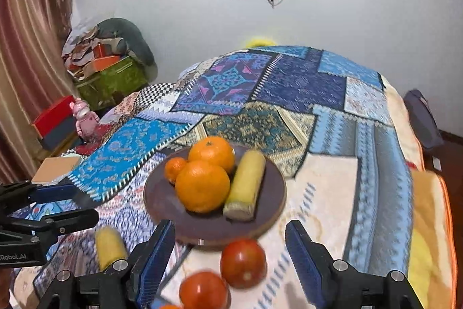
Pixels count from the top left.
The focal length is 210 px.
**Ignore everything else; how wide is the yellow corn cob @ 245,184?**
~0.036 metres

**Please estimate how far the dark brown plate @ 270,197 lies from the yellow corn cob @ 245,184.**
~0.041 metres

